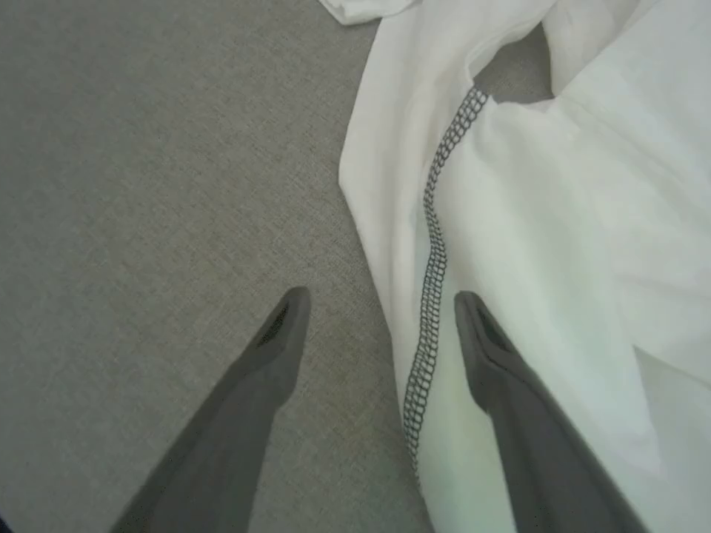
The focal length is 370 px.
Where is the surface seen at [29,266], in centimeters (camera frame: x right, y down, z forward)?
(-15.1, 0.0, 16.9)

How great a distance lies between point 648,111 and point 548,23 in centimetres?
6.6

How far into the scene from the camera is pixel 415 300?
0.418 feet

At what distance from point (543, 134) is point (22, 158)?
241mm

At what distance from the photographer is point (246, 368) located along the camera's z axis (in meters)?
0.081

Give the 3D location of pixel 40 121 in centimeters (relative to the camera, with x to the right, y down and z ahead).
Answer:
(-16.2, -7.4, 18.6)

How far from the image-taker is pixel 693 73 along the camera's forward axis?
127 millimetres

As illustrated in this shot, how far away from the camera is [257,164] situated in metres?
0.166

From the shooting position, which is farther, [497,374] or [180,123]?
[180,123]

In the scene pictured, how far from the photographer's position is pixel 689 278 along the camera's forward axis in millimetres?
121

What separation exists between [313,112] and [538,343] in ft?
0.449

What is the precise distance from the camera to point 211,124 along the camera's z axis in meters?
0.173

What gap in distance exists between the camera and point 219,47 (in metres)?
0.185

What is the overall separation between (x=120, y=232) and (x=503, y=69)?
0.194 metres

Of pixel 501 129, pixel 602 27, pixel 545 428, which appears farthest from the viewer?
pixel 602 27

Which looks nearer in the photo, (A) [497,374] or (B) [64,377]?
(A) [497,374]

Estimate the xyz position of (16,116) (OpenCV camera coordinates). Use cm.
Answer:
(-17.8, -7.9, 18.9)

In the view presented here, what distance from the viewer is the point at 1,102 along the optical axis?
0.193 m

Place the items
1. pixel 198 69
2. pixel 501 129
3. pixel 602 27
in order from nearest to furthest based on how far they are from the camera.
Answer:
pixel 501 129 → pixel 602 27 → pixel 198 69

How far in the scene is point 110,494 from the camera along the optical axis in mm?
141

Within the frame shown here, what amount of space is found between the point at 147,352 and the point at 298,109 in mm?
126

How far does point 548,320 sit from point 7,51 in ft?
1.004

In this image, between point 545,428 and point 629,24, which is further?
point 629,24
